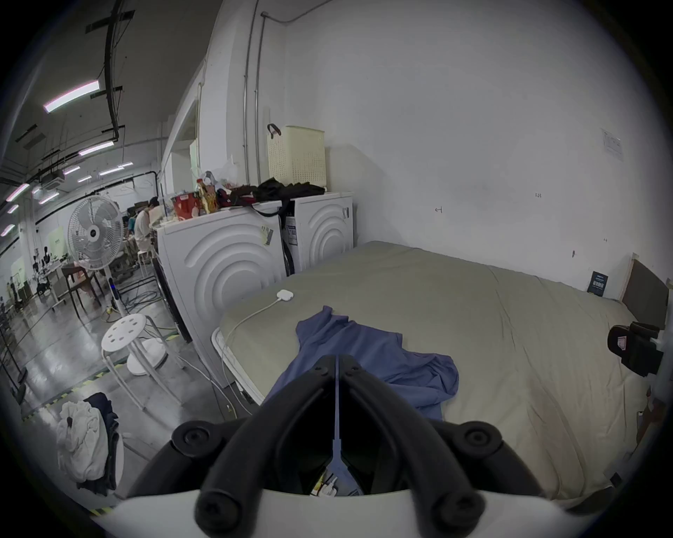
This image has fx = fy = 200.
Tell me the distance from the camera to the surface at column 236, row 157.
~142.2 centimetres
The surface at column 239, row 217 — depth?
~75.3 centimetres
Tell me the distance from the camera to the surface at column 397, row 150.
~118.6 centimetres
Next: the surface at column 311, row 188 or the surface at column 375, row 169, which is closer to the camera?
The surface at column 311, row 188
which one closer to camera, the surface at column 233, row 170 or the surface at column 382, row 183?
The surface at column 233, row 170
